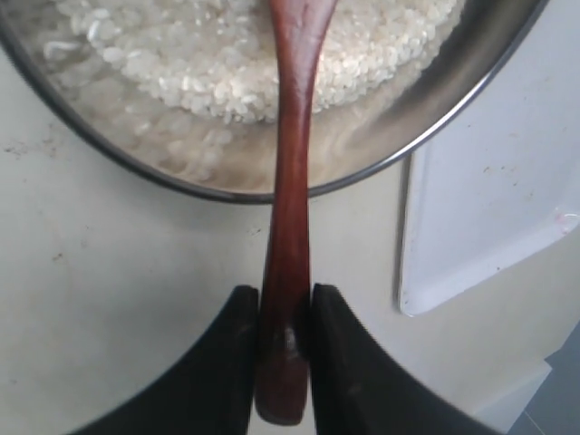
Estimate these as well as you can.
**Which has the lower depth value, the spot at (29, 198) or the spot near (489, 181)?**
spot at (29, 198)

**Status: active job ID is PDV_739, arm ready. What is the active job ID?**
The active job ID is PDV_739.

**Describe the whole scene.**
A round, metal-rimmed container with white grains sits at the top of a pale surface, and a glossy reddish-brown utensil reaches into view over it. Dark gripper fingers hold the utensil at the bottom of the picture. A flat white object with a rounded corner lies on the right.

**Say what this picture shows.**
A dark gripper holds a reddish-brown wooden utensil over a metal-rimmed container of white, rice-like grains.

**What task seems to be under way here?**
Stirring or scooping white grains

